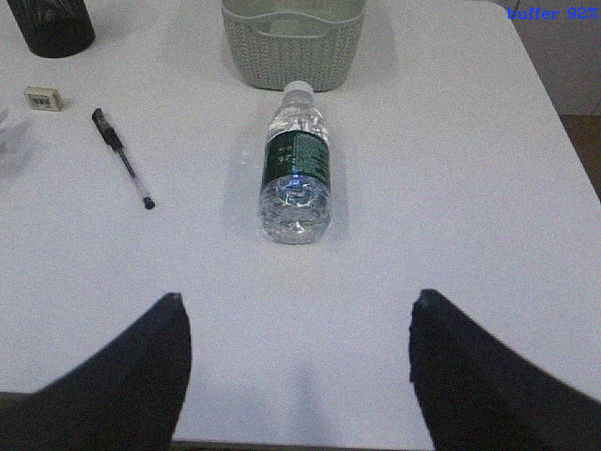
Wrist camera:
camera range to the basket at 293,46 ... 19 inches
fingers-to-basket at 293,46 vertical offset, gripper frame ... 1 inch up
